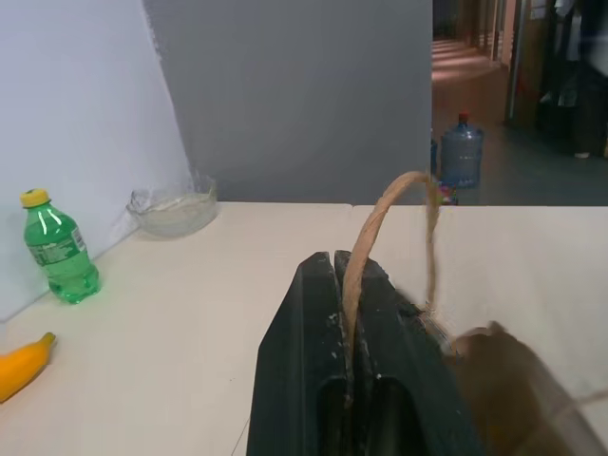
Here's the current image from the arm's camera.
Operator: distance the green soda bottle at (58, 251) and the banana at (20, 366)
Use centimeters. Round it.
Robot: Roughly 16 centimeters in a straight line.
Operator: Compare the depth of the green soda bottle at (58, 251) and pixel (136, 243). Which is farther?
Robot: pixel (136, 243)
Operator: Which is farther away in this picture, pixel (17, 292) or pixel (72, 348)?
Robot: Pixel (17, 292), it's more distant.
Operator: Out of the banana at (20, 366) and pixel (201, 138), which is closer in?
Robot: The nearer one is the banana at (20, 366).
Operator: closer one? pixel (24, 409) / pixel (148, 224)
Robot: Pretty sure it's pixel (24, 409).
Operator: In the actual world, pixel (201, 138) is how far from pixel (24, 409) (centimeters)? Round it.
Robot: approx 60 centimeters
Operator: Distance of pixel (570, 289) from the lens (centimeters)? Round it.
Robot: Around 42 centimeters.
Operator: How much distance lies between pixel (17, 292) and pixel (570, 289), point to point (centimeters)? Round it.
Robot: Around 71 centimeters.
